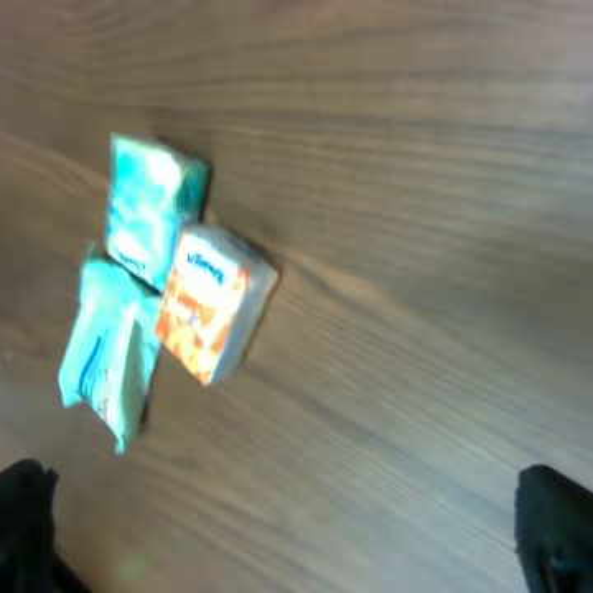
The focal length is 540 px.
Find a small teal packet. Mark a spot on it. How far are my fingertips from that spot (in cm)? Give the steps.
Where the fingertips would meet: pixel (297, 490), depth ≈ 9.5 cm
Small teal packet: pixel (158, 178), depth ≈ 27.9 cm
Ahead = object depth - fingertip depth = 27.9 - 9.5 = 18.4 cm
Right of the fingertips ≈ -7.3 cm
Down from the fingertips ≈ -9.5 cm
Straight-line distance = sqrt(ahead^2 + right^2 + down^2) = sqrt(18.4^2 + (-7.3)^2 + (-9.5)^2) = 22.0 cm
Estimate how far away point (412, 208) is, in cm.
23.4
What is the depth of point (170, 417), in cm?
35.6
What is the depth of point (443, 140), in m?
0.221
